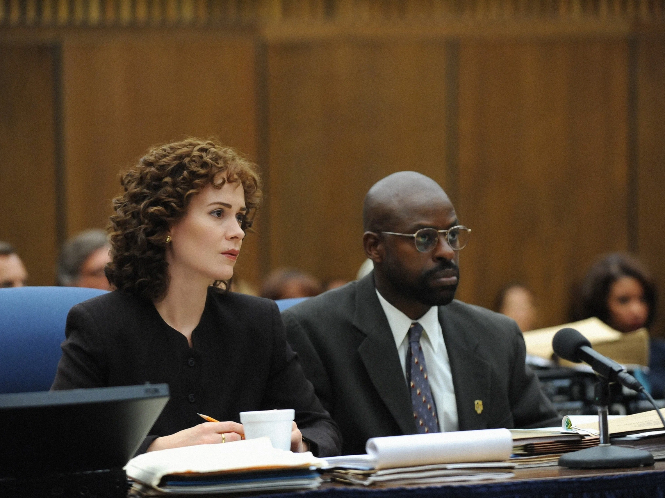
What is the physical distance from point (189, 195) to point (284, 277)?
576 cm

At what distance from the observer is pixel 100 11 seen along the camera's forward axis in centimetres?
1187

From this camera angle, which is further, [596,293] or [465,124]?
[465,124]

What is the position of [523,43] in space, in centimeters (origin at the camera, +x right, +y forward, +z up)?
(130, 1255, 140)

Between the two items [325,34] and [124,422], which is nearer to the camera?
[124,422]

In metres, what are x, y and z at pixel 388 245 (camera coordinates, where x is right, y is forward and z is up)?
(0.16, 5.27, 0.01)

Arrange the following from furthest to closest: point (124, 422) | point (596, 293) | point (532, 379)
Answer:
point (596, 293) > point (532, 379) > point (124, 422)

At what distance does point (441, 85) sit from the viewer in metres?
12.5

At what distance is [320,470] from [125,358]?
80cm

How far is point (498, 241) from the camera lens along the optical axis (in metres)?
12.6

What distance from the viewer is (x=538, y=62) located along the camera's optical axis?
12.6 metres

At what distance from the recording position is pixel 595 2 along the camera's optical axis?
12.7 metres

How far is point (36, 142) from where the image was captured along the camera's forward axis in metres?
11.9

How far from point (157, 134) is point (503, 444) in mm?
8775

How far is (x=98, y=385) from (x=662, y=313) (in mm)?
9178

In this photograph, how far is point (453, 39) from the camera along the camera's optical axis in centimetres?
1247

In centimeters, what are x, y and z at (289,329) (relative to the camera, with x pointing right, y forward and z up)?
(-12, 514, -22)

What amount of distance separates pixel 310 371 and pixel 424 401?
1.06 ft

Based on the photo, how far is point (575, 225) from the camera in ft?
41.6

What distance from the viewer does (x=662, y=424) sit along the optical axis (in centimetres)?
401

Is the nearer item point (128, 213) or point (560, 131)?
point (128, 213)

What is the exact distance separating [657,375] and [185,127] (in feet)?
13.6

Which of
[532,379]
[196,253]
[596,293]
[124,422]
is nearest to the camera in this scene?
[124,422]
